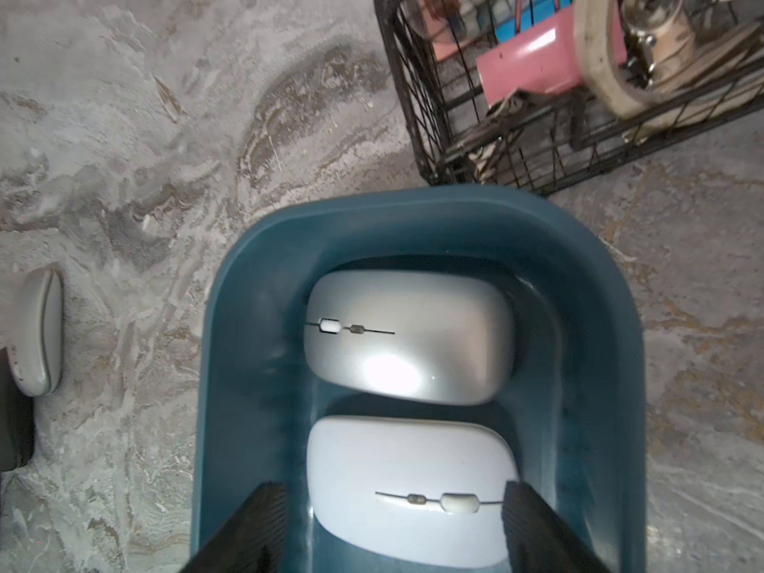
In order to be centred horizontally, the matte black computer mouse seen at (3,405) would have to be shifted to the right.
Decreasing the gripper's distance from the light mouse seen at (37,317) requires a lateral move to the left.
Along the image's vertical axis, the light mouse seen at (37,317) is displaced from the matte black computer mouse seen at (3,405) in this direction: up.
